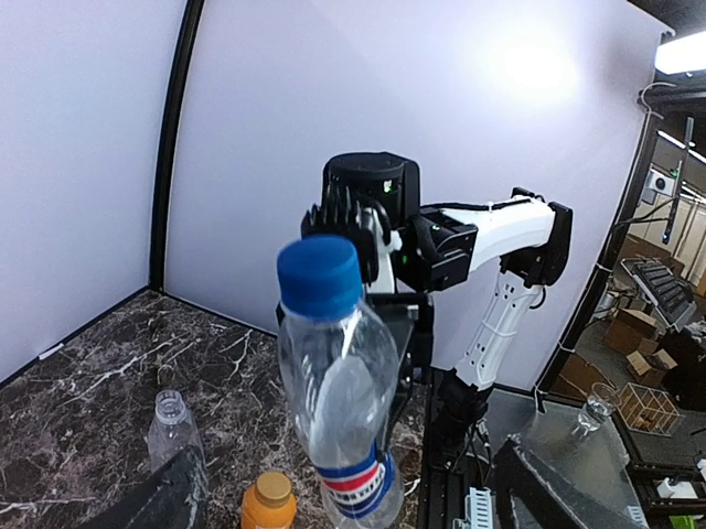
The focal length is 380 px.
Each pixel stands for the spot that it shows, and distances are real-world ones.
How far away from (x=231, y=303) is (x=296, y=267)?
0.850 metres

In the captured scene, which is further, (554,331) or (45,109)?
(554,331)

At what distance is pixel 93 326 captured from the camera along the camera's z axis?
2.201ft

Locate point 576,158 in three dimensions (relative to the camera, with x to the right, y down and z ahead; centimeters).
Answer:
(46.1, -21.4, 63.4)

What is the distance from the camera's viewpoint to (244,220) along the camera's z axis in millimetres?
834

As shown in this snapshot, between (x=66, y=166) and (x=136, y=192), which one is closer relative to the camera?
(x=66, y=166)

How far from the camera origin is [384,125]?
702 mm

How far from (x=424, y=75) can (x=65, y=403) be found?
0.866m

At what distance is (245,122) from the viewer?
0.758 metres

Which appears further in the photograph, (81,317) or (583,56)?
(81,317)

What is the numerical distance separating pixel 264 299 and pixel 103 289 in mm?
386

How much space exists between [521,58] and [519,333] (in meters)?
0.583

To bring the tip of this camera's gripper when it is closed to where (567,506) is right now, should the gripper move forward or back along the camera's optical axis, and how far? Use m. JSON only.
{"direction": "back", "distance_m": 0.037}

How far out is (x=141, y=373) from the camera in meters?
0.606

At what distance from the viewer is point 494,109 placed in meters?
0.643

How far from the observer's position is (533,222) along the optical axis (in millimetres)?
410

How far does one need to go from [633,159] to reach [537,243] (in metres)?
0.436

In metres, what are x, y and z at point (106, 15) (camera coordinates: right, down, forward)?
(-0.425, -0.447, 0.480)

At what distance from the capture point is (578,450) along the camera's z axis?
652 mm

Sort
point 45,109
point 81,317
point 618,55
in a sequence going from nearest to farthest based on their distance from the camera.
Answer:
point 45,109 < point 618,55 < point 81,317

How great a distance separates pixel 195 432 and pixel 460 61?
2.407 ft

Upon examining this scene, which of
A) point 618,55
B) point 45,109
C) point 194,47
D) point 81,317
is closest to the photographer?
point 45,109

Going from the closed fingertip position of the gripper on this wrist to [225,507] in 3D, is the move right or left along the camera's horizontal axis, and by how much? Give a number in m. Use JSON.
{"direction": "left", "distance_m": 0.162}

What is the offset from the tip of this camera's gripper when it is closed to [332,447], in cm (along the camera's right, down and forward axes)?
(-0.7, 2.3, 5.5)

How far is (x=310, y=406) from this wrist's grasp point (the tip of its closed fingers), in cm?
5.0

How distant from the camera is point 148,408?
21.21 inches

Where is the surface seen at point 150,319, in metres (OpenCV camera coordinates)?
(-0.426, 0.117, 0.756)
